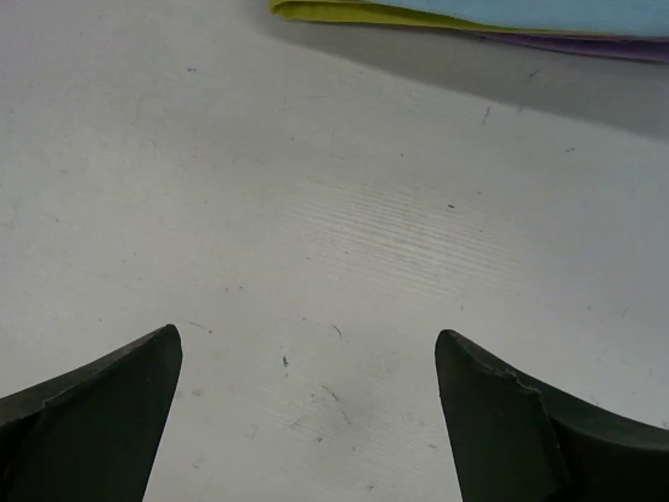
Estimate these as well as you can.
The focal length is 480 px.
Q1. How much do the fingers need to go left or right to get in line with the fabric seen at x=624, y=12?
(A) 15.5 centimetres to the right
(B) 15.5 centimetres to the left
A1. A

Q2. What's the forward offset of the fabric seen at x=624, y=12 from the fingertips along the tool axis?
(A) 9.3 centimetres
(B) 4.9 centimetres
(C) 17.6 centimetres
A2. C

